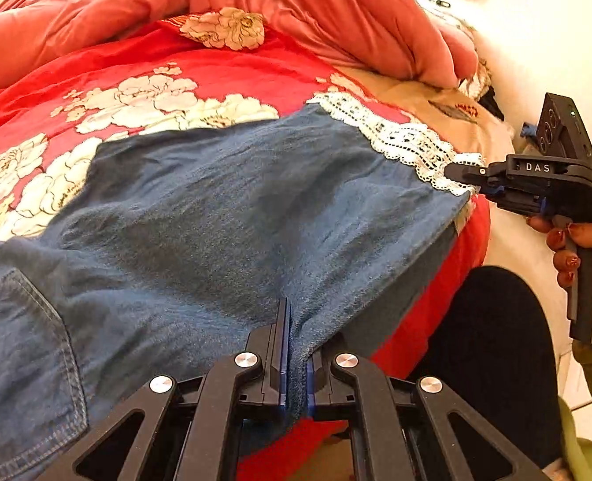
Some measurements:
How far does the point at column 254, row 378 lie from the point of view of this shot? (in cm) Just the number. 7.4
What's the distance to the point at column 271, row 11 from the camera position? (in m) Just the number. 0.434
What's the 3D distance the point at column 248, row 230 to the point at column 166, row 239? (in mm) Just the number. 46
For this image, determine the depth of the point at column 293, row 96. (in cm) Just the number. 32.8
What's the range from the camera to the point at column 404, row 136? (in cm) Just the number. 24.8
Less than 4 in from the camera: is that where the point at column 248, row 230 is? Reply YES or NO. NO
